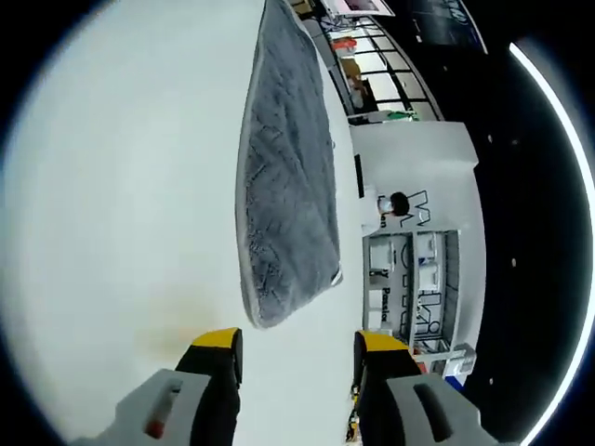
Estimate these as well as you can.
Can you tell me which is farther away, the point at (204,184) or the point at (367,280)?
[A] the point at (367,280)
[B] the point at (204,184)
Answer: A
how far the point at (204,293) from the point at (367,280)
[A] 2.21 m
[B] 3.46 m
Answer: A
Distance of the point at (443,270) relative to the point at (337,149)?
[A] 4.04 m
[B] 1.42 m
[C] 2.40 m
[D] 0.84 m
Answer: C
How big is the depth gap between the point at (332,204) and the point at (200,97)?
[A] 0.28 m
[B] 0.13 m
Answer: A
please estimate depth for the point at (204,293)
[A] 0.12 m
[B] 0.03 m
[C] 0.06 m
Answer: A
Can you tell how far the point at (337,149) is from the camera?
[A] 0.30 m
[B] 0.61 m
Answer: B
